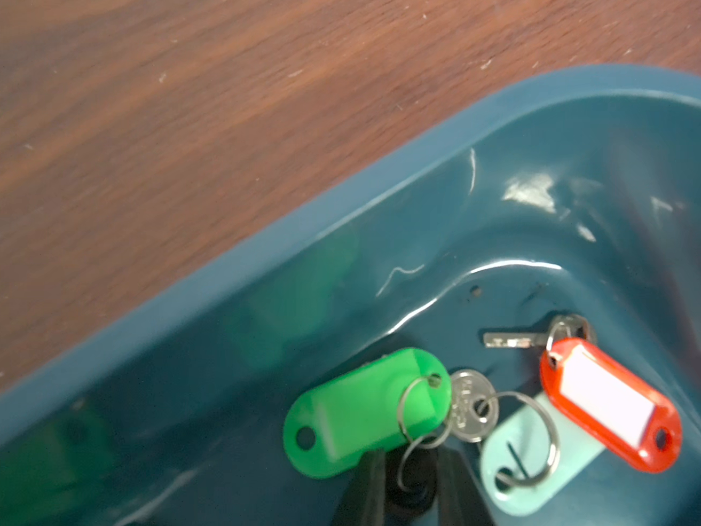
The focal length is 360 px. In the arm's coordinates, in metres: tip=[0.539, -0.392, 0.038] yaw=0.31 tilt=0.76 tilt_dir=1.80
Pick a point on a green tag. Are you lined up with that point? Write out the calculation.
Green tag: pixel (340, 421)
Where the gripper would land if it went straight down: (403, 454)
Gap right in the picture ≈ -0.017 m
Gap up in the picture ≈ 0.008 m
Picture right, in the arm's axes = (cos(yaw), sin(yaw)) = (cos(0.31), sin(0.31)) = (0.952, 0.305)
Picture up, in the arm's axes = (-sin(yaw), cos(yaw)) = (-0.305, 0.952)
Move = gap right · picture right + gap up · picture up = -0.017 · (0.952, 0.305) + 0.008 · (-0.305, 0.952) = (-0.019, 0.002) m
Goal = tip + move = (0.539, -0.392) + (-0.019, 0.002) = (0.520, -0.390) m
Distance to move = √((-0.019)² + 0.002²) = 0.019 m
Lined up (within 0.02 m)? 0.019 < 0.02, so yes
